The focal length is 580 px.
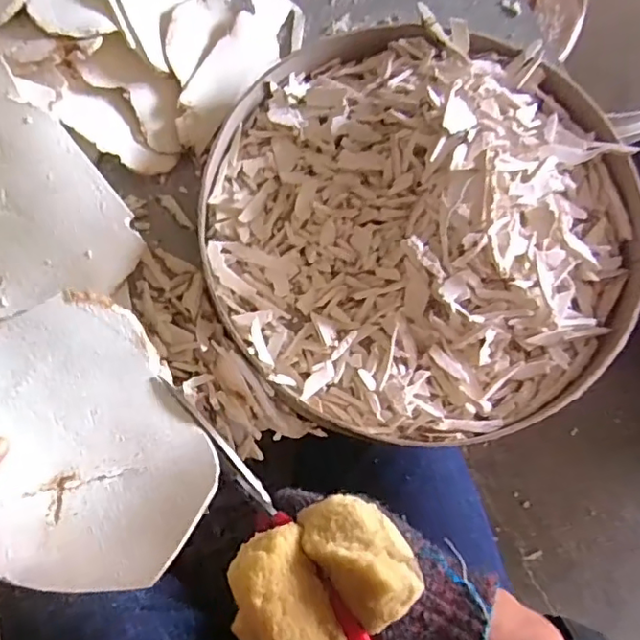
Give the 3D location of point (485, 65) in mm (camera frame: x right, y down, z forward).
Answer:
(117, -182, 439)

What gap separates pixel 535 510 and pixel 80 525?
796mm

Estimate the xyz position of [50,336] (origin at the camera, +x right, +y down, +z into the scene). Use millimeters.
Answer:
(-142, 9, 295)

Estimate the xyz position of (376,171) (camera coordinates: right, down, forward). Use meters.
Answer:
(0.037, -0.100, 0.406)

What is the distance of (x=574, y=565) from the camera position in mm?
894

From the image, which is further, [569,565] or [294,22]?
[569,565]

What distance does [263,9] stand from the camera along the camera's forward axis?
46.1 cm

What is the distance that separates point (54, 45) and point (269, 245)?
0.666ft

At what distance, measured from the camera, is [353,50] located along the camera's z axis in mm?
462

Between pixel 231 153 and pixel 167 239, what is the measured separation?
0.079 meters

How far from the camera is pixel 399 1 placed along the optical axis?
19.87 inches

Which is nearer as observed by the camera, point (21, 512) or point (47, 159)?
point (21, 512)

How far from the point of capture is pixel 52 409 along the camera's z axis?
0.959ft

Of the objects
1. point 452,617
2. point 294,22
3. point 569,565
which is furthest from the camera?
point 569,565

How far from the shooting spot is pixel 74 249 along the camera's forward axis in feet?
1.304

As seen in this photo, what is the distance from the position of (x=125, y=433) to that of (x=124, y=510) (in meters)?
0.040

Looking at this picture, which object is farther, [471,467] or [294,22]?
[471,467]

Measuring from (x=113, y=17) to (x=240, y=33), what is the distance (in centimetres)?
9.4

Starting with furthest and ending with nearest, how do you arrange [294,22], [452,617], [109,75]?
[294,22]
[109,75]
[452,617]

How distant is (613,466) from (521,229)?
69.1 centimetres

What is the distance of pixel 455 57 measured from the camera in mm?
440

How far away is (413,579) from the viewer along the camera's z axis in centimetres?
25.3

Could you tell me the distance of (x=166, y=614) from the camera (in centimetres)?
43.8
